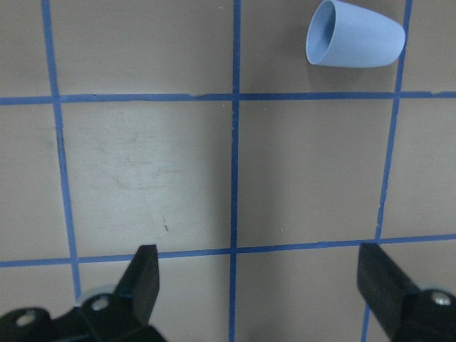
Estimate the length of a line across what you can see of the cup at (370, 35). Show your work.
True span ~ 12.5 cm
Opposite edges: (308, 31), (405, 38)
Apparent span = sqrt((405 - 308)**2 + (38 - 31)**2) = 97 px
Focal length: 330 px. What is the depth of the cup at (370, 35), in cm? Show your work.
Distance = focal length * true span / apparent span = 330 * 12.5 / 97 = 42.5 cm
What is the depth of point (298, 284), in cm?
52.3
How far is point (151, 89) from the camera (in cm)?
42.1
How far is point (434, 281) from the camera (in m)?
0.580
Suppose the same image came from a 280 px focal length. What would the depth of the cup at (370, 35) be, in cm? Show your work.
Distance = focal length * true span / apparent span = 280 * 12.5 / 97 = 36.1 cm
